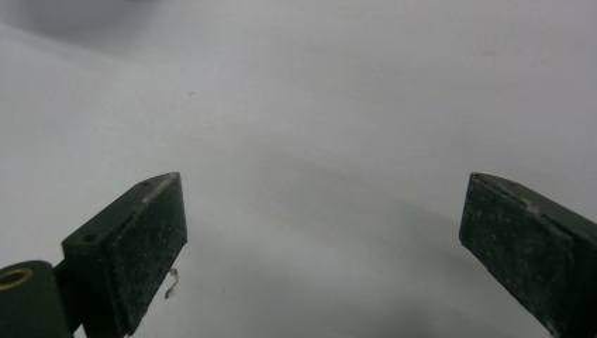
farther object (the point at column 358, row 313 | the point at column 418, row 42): the point at column 418, row 42
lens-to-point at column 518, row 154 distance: 11.6 centimeters
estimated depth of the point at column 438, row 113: 12.5 centimeters
